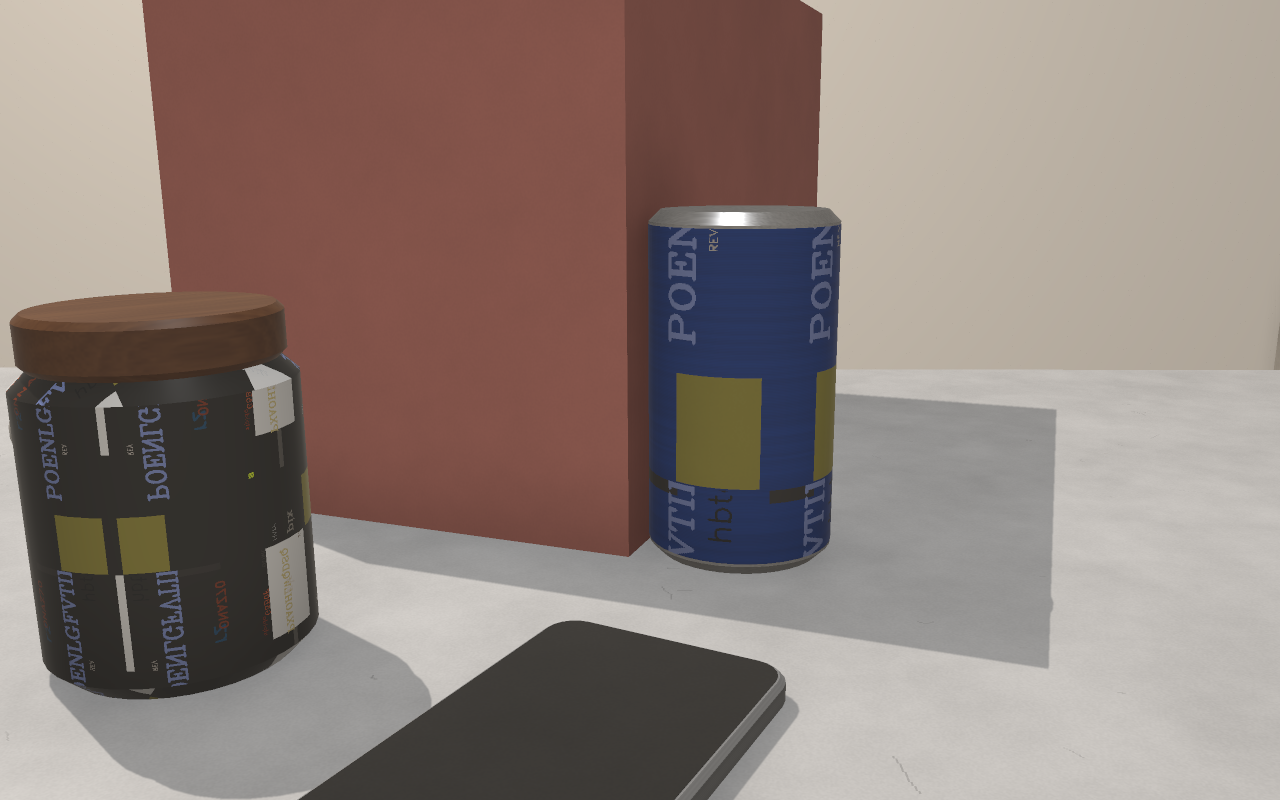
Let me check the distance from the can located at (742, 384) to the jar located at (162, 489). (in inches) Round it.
Approx. 7 in.

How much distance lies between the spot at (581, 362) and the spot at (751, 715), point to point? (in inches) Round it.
Approx. 6 in.

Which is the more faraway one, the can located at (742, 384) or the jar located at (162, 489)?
The can.

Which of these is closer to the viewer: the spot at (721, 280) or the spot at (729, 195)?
The spot at (721, 280).

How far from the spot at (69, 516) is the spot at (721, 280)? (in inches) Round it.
Approx. 8 in.

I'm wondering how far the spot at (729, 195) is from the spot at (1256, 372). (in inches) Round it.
Approx. 18 in.

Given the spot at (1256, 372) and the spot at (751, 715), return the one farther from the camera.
The spot at (1256, 372).

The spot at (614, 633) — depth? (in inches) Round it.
Approx. 12 in.

